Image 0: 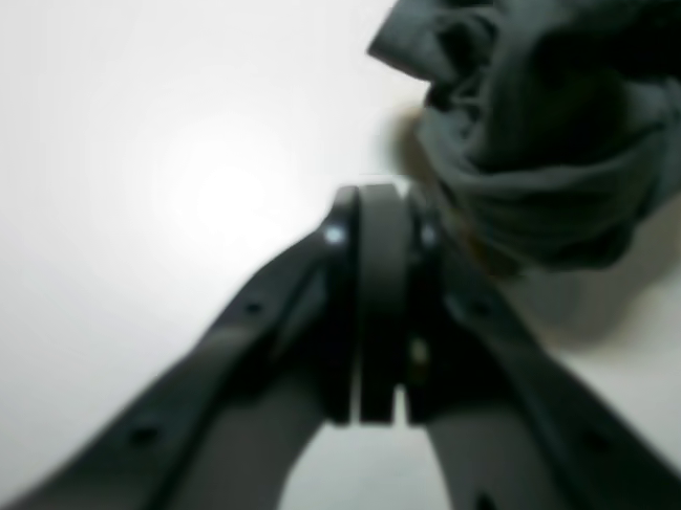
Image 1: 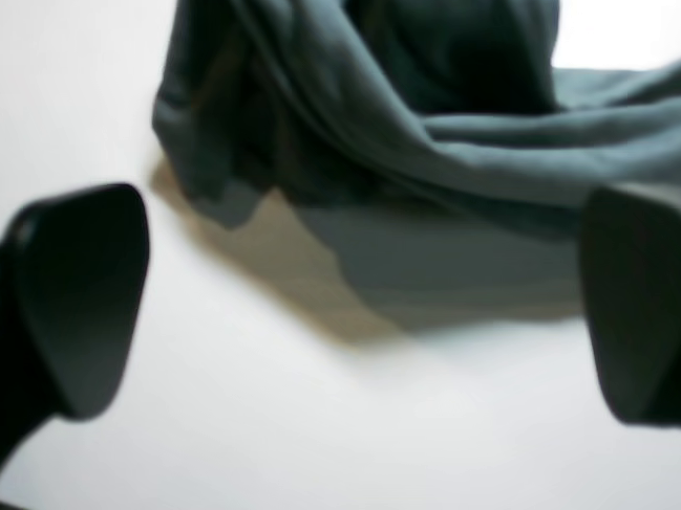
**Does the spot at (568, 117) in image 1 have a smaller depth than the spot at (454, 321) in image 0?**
No

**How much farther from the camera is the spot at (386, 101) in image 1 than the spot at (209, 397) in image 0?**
119mm

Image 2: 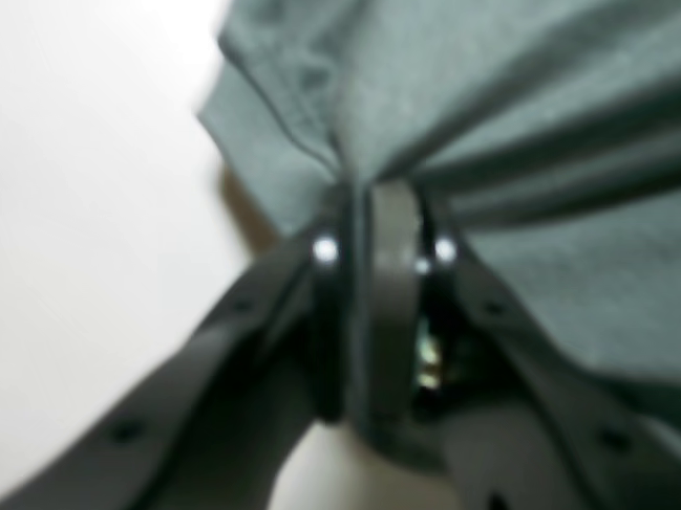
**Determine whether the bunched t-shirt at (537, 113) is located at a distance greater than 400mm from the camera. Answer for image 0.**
No

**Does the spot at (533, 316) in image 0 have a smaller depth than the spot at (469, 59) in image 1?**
No

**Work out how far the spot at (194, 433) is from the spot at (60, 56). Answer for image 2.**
Roughly 161mm

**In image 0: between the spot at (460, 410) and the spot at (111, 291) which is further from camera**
The spot at (111, 291)

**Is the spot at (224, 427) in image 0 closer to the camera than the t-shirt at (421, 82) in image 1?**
Yes

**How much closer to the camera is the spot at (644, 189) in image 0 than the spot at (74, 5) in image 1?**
86mm

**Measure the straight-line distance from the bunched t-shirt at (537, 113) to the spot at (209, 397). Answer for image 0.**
Roughly 157mm

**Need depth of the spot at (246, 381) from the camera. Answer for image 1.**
Roughly 217mm

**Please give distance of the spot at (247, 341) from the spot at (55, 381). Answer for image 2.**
Roughly 130mm

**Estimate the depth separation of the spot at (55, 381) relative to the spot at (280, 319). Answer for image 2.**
Roughly 94mm

